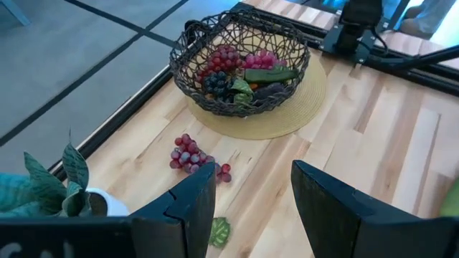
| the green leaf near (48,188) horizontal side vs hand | Left. |
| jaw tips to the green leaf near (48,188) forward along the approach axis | 0.161m. |
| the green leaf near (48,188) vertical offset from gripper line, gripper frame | Down by 0.119m. |
